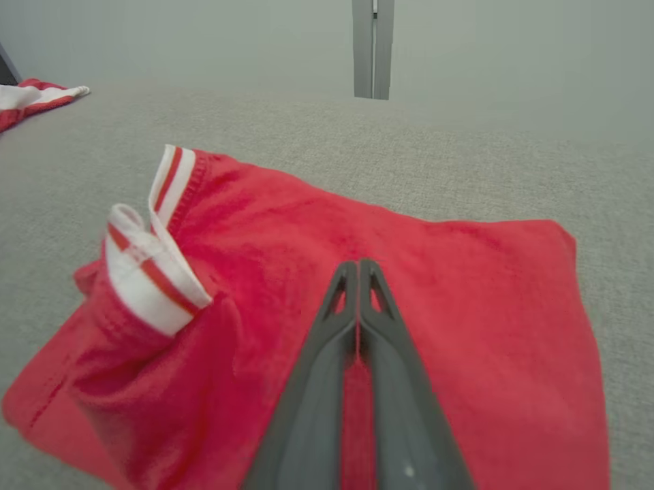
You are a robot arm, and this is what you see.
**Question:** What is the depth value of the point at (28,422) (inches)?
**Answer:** 5.1

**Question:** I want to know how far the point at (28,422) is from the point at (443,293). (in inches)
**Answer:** 6.9

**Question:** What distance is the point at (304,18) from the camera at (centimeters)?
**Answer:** 63.3

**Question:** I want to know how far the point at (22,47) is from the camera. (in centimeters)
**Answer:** 87.8

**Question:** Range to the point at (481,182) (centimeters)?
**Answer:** 22.8

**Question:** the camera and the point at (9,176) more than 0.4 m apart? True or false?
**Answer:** false

